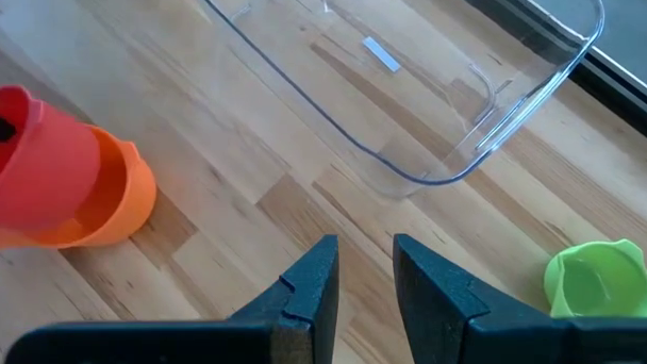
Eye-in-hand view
Q1. Fingertips to the basket seen at (490, 114): how far? Round it.
A1. approx. 25 centimeters

